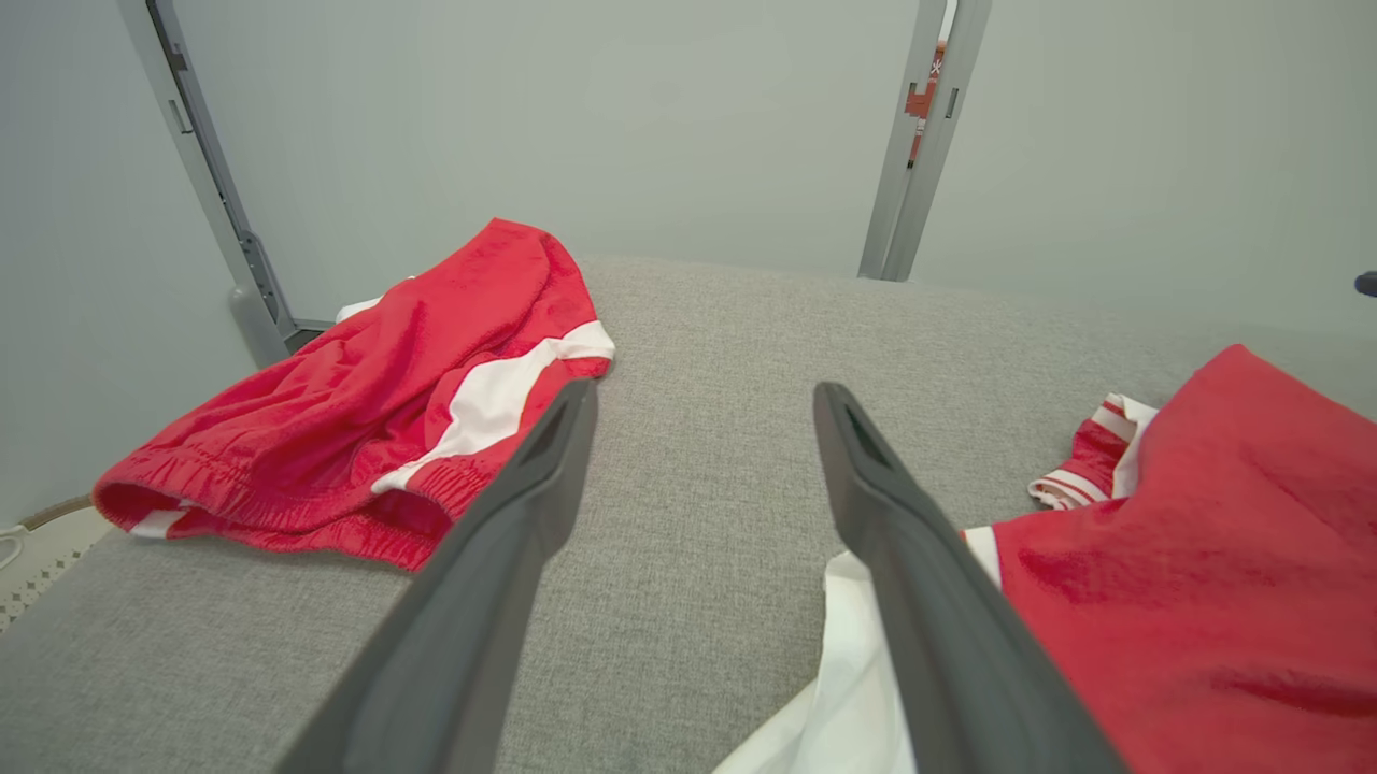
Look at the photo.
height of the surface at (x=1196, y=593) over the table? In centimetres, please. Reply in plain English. It's 2.3 centimeters up.
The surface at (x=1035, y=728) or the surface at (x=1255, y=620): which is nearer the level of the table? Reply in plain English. The surface at (x=1255, y=620) is lower.
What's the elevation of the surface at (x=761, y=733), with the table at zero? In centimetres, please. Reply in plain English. Its height is 0.0 centimeters.
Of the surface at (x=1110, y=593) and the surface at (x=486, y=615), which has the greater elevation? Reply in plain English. The surface at (x=486, y=615) is higher.
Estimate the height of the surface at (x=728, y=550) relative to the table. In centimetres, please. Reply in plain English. It's 0.0 centimeters up.
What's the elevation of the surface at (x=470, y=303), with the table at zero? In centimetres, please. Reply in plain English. It's 2.7 centimeters up.
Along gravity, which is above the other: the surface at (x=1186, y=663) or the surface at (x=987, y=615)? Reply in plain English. The surface at (x=987, y=615) is higher.
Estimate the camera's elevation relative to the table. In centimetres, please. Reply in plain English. The camera is at 19.2 centimeters.
